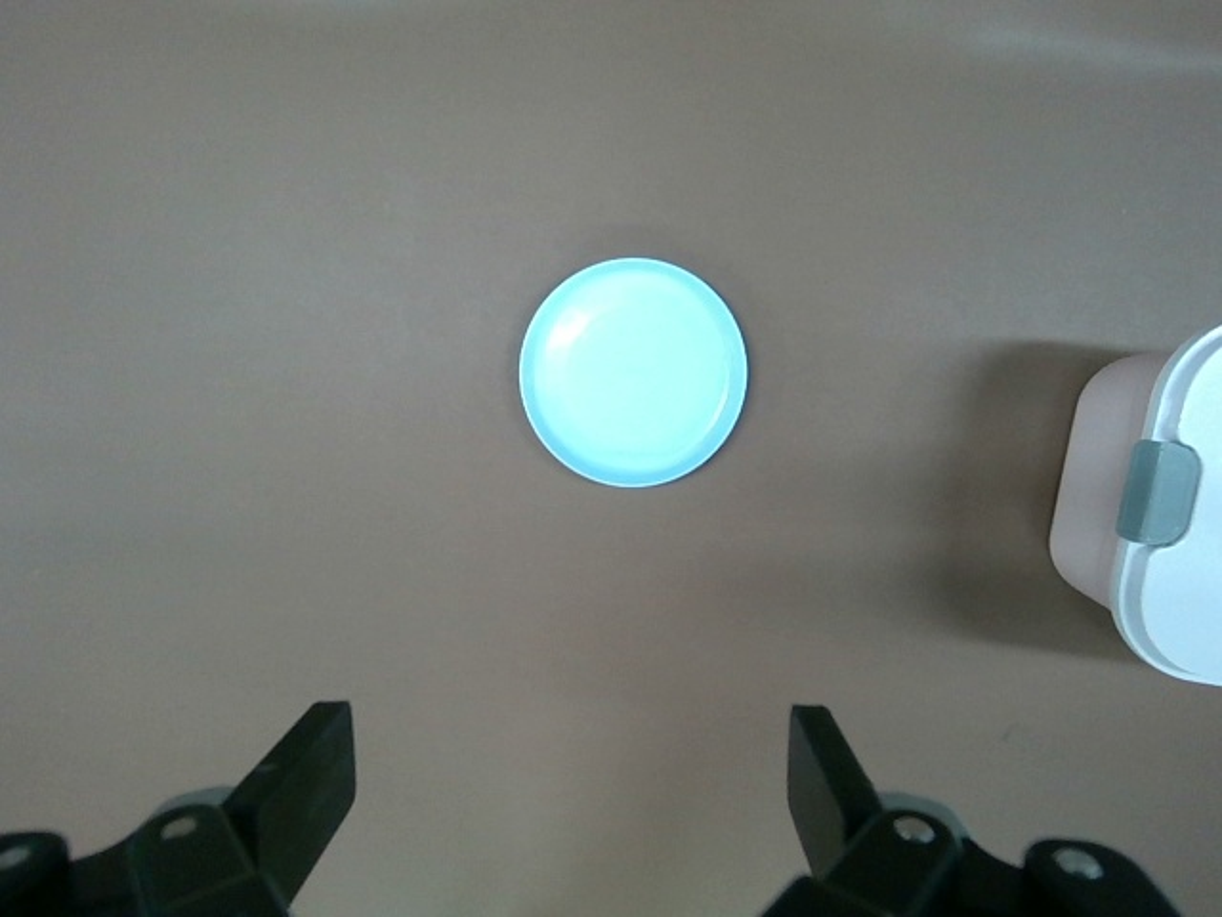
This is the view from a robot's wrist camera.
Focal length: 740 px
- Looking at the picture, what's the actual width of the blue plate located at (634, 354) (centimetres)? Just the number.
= 18.6
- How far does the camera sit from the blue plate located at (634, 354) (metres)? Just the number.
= 0.613
